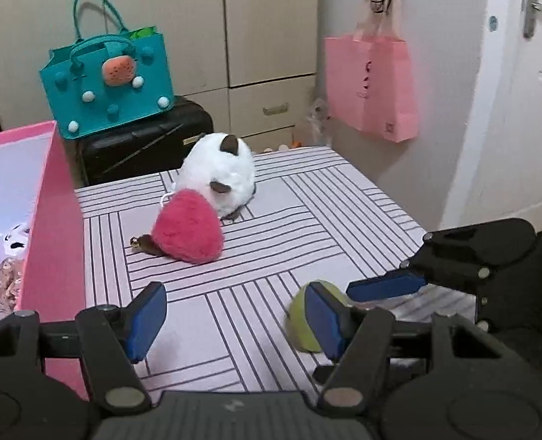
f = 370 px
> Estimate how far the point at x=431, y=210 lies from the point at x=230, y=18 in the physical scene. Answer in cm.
81.1 centimeters or so.
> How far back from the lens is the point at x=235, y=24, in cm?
That's 102.3 centimeters.
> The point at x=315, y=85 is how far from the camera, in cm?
Roughly 130.5 centimeters from the viewpoint.
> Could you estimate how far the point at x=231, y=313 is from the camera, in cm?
Maybe 26.9 centimeters.
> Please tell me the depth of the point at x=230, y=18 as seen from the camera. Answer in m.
The depth is 1.002 meters.
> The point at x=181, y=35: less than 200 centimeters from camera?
yep
